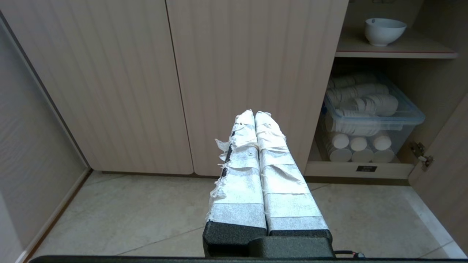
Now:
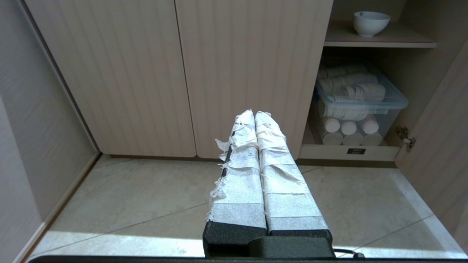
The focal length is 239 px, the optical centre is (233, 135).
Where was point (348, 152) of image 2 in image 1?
[357, 169]
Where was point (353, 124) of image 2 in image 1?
[363, 140]
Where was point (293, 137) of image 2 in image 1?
[299, 153]
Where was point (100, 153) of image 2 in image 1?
[90, 169]
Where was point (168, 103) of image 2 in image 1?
[162, 118]
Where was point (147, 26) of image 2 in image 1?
[137, 37]
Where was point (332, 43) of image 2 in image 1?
[342, 53]
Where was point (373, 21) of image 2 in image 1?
[387, 30]
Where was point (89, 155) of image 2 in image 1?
[79, 171]
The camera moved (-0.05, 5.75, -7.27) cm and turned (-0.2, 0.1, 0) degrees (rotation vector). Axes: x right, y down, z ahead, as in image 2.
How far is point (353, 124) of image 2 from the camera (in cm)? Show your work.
Match in image 1: (363, 140)
Lens distortion: small
Without the rotation = (363, 140) rotated by (0.2, -0.1, 0) degrees = (362, 139)
Parallax in y = 139 - 124 = 15 px
Pixels from centre = 139 - 135 = 4 px
Depth = (focal length · move down - pixels from centre · move ahead) / parallax = (239 · 5.75 - 4 · (-7.27)) / 15 = (1374.25 - (-29.08)) / 15 = 1403.33 / 15 = 93.6 cm
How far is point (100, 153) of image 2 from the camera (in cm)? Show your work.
Match in image 1: (90, 169)
Lens distortion: small
Without the rotation = (90, 169) rotated by (0.2, -0.1, 0) degrees = (90, 168)
Parallax in y = 168 - 153 = 15 px
Pixels from centre = 168 - 135 = 33 px
Depth = (focal length · move down - pixels from centre · move ahead) / parallax = (239 · 5.75 - 33 · (-7.27)) / 15 = (1374.25 - (-239.91)) / 15 = 1614.16 / 15 = 107.6 cm
